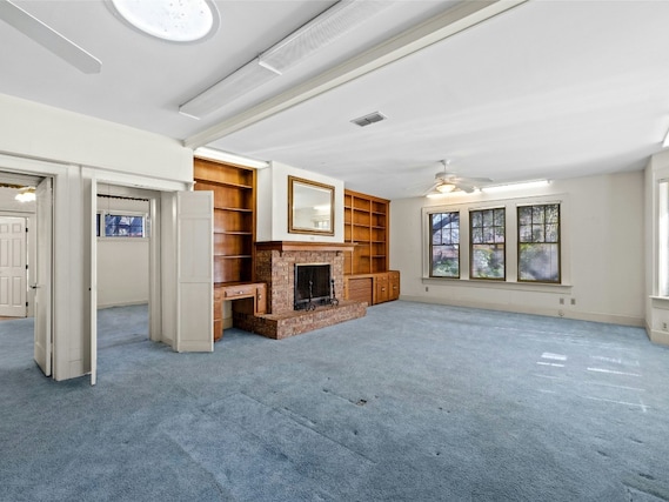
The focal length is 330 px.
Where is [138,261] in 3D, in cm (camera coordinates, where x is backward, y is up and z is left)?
(-811, -27, 496)

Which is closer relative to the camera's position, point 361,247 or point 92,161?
point 92,161

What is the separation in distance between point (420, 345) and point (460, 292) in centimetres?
398

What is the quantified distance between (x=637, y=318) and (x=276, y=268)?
21.2 ft

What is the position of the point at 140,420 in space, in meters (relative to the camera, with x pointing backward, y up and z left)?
(-2.53, -1.33, 1.53)

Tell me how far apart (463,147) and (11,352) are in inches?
264

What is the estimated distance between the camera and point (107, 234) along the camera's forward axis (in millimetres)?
7866

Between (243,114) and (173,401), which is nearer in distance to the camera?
(173,401)

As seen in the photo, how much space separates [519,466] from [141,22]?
3674 millimetres

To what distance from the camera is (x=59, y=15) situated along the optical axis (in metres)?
2.04

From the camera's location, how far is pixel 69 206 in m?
3.47

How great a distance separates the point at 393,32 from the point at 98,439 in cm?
352

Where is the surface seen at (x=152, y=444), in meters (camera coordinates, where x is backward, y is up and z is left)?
(-2.21, -1.33, 1.25)

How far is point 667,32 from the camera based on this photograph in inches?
93.0

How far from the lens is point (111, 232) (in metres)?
7.94

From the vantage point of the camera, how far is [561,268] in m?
6.92

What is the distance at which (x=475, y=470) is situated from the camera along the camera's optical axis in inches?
80.8

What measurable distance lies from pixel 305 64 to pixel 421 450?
9.84 feet

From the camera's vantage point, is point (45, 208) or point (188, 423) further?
point (45, 208)

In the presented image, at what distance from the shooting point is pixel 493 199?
7711 millimetres

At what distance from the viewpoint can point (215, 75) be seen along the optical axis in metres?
2.81

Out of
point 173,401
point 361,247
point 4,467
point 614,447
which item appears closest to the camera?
point 4,467

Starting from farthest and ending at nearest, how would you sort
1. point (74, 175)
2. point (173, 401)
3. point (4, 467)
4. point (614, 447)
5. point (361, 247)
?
point (361, 247) → point (74, 175) → point (173, 401) → point (614, 447) → point (4, 467)
